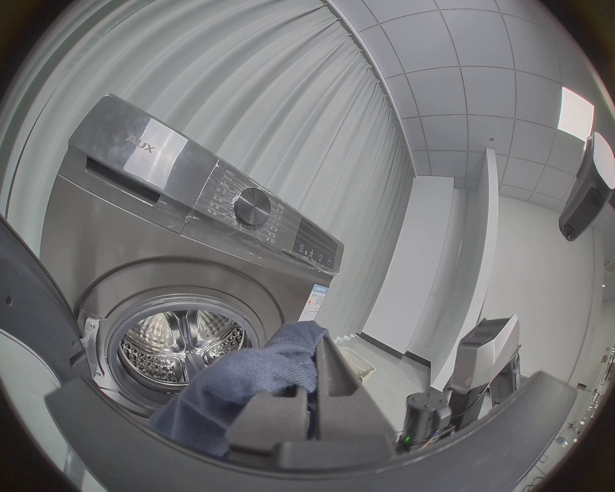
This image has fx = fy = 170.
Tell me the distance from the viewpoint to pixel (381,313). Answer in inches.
approximately 87.1 in
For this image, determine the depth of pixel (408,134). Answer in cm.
approximately 188.7 cm
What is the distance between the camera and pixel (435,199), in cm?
approximately 228.0 cm
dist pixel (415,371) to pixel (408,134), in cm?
approximately 315.9 cm
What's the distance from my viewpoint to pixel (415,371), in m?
approximately 1.471 m
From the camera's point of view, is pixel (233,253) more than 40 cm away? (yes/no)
no
